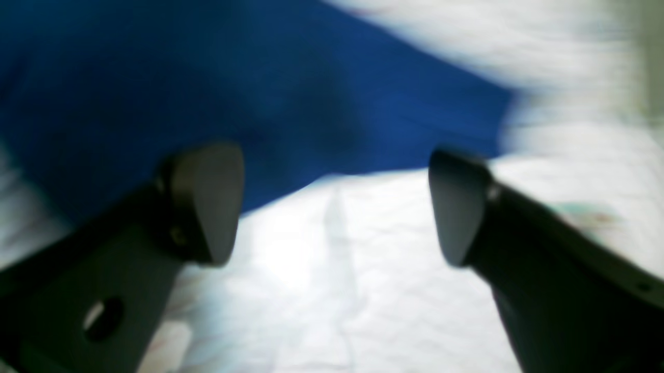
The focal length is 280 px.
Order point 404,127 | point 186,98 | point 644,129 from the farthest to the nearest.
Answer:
point 644,129
point 404,127
point 186,98

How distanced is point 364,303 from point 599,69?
1.129 feet

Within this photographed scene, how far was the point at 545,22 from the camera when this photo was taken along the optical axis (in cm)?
27.8

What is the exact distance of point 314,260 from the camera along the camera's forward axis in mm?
221

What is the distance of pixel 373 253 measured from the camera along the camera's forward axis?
233 millimetres

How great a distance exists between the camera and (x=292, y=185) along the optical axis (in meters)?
0.215

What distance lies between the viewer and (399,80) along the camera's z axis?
0.236m

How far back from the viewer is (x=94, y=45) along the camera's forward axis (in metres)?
0.180

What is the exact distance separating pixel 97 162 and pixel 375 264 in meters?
0.211

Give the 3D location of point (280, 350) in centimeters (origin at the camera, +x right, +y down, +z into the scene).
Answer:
(-4.0, 12.6, 21.8)

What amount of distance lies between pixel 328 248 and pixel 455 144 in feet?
0.471

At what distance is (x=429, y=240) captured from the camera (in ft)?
0.808

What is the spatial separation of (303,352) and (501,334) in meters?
0.189

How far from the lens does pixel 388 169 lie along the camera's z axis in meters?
0.235

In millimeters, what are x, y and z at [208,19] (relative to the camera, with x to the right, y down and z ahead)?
(-87, -117, 197)

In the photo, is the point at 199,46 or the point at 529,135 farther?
the point at 529,135

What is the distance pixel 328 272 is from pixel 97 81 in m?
0.206

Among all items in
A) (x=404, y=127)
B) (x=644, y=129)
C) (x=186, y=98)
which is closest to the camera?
(x=186, y=98)

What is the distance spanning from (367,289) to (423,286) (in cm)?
5.2

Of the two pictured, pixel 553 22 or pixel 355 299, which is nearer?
pixel 355 299

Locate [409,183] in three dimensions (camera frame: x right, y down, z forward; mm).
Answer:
(64, -3, 240)

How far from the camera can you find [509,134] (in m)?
0.266

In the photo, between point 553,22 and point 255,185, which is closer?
point 255,185
